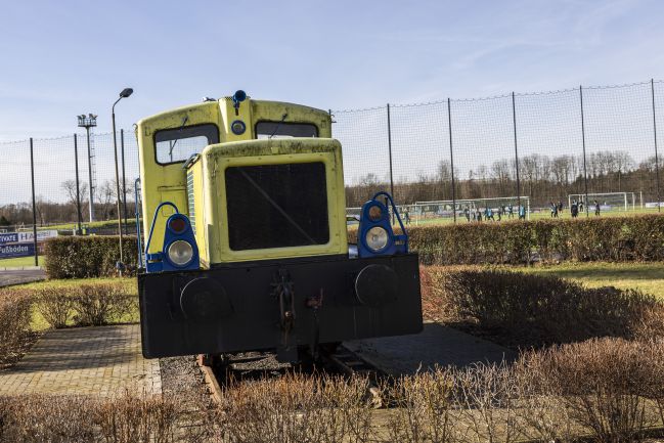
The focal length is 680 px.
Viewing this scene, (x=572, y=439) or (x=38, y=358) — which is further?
(x=38, y=358)

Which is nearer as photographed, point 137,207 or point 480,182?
point 137,207

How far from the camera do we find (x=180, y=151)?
8.27 meters

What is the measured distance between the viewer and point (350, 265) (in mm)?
6430

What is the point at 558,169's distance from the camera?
41.0 metres

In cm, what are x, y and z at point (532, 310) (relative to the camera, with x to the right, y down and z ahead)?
(274, 122, 929)

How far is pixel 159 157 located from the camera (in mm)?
8242

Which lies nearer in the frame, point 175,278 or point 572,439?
point 572,439

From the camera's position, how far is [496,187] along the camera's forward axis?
118 ft

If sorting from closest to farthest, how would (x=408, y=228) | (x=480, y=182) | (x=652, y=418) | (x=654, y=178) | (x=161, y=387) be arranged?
(x=652, y=418) < (x=161, y=387) < (x=408, y=228) < (x=654, y=178) < (x=480, y=182)

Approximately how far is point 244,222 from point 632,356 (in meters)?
3.54

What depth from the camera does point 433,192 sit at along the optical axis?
93.3ft

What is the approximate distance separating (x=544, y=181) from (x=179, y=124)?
36.0 metres

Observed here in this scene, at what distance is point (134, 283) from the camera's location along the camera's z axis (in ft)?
52.2

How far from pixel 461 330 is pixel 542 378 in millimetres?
5766

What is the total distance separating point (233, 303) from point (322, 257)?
3.22 ft

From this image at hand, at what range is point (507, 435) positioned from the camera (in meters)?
4.30

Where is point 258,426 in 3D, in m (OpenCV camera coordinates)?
(-0.44, 1.22, 4.06)

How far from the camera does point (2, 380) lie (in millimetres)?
8359

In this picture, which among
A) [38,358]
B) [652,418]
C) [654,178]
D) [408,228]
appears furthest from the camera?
[654,178]

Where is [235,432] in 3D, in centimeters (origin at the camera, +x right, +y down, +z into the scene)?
(-57, 126, 405)

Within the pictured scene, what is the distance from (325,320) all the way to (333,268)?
0.50 metres

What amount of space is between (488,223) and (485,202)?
73.2ft
